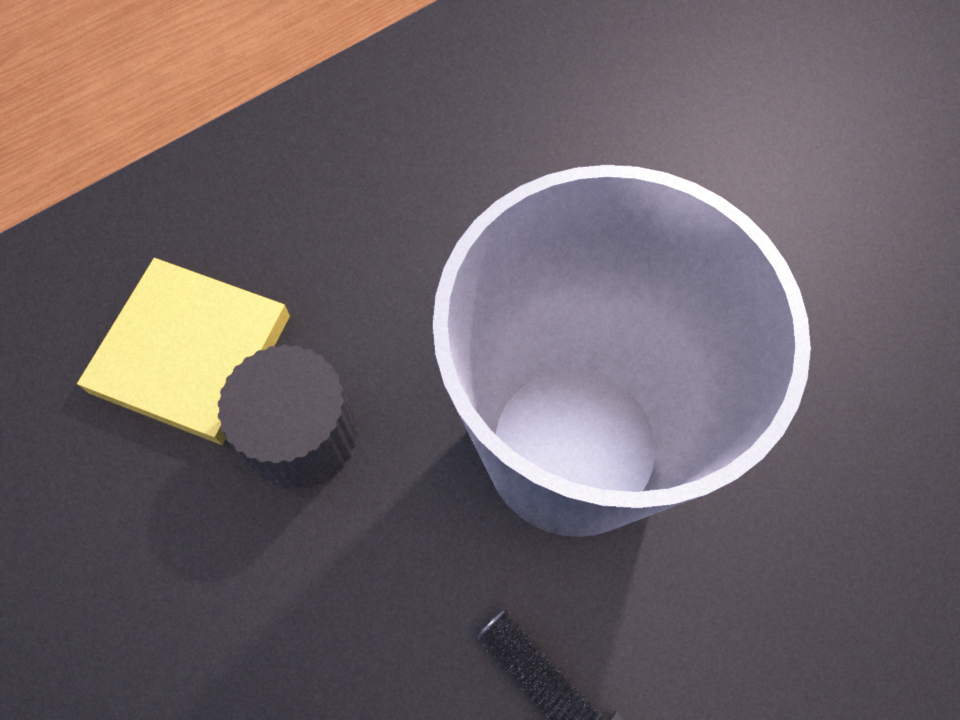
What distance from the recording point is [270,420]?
22.9cm

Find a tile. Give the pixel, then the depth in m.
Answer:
[181, 347], 0.260 m

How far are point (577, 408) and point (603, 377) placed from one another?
1.3cm

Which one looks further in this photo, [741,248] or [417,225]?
[417,225]

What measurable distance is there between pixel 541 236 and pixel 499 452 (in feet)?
0.202

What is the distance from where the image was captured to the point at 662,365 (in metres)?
0.236

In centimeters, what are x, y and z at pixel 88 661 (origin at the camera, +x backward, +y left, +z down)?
(-23.2, 10.9, 8.4)

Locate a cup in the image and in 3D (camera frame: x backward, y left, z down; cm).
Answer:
(618,345), at (-24.4, -4.0, -0.4)

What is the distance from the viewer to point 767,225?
287mm

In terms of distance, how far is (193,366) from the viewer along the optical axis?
0.845ft

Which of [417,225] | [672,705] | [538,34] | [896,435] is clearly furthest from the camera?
[538,34]

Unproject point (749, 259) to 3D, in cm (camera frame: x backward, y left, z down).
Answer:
(-18.5, -6.0, -2.2)

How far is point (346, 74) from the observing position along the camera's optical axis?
0.312m

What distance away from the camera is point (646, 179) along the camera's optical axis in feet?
0.612

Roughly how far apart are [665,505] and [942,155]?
216 millimetres

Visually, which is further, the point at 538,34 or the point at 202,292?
the point at 538,34

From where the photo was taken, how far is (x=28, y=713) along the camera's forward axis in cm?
22.7

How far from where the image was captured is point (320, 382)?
233mm

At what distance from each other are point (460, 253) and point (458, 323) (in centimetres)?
1.6
